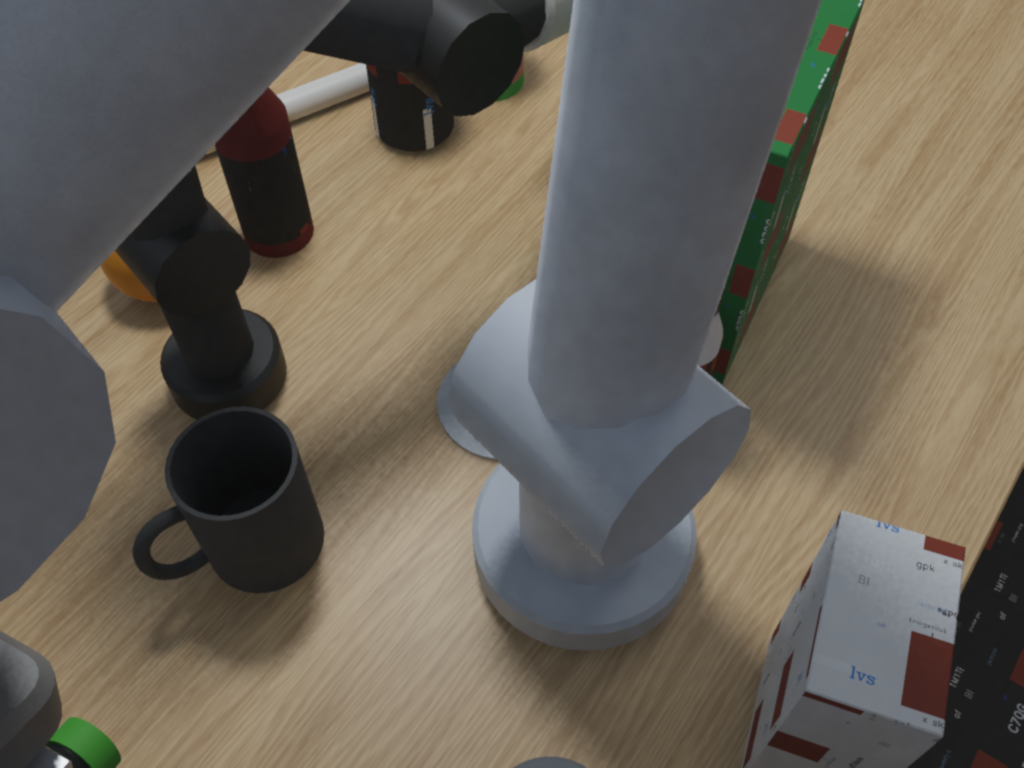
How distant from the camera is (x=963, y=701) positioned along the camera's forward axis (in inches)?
57.31

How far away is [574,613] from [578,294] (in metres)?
0.257

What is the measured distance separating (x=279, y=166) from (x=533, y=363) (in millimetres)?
352

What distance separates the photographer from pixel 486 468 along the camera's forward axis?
71.6cm

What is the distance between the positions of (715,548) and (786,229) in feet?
0.823

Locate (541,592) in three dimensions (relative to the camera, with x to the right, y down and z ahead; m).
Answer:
(0.018, 0.127, 0.627)

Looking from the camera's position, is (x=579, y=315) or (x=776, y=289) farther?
(x=776, y=289)

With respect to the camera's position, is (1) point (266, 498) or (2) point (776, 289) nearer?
(1) point (266, 498)

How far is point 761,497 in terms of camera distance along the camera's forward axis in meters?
0.703

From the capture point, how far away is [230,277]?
2.100 ft

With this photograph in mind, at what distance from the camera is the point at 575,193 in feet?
1.305

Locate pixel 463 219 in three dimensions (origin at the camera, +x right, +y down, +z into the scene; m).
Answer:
(-0.040, -0.136, 0.850)

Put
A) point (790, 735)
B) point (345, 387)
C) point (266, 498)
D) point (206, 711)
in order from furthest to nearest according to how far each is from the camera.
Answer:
1. point (345, 387)
2. point (266, 498)
3. point (206, 711)
4. point (790, 735)

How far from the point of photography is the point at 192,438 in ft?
2.035

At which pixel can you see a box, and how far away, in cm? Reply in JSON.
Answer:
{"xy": [861, 653], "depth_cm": 46.1}

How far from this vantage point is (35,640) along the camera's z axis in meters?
0.647

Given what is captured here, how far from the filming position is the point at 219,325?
678 millimetres

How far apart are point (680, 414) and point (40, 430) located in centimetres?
31.8
